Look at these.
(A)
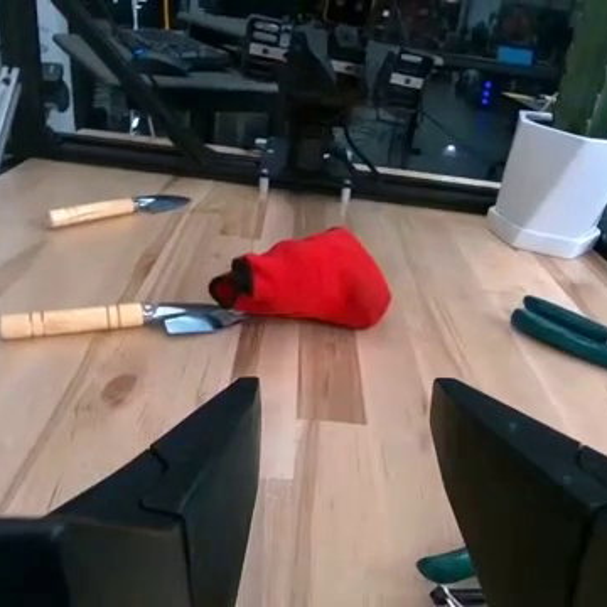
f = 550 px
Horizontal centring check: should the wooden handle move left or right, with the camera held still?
Right.
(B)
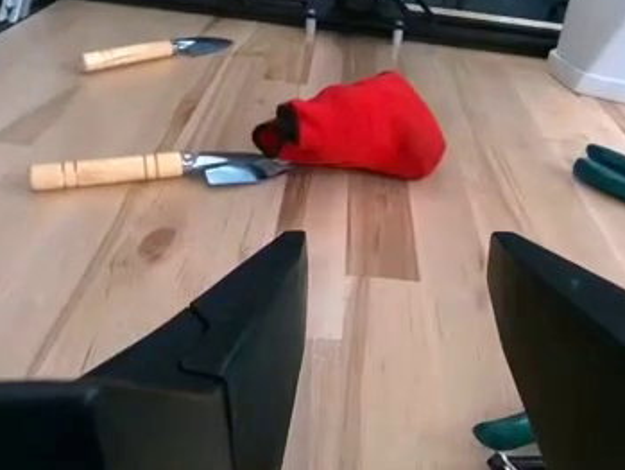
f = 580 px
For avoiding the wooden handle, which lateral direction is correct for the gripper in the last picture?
Right.
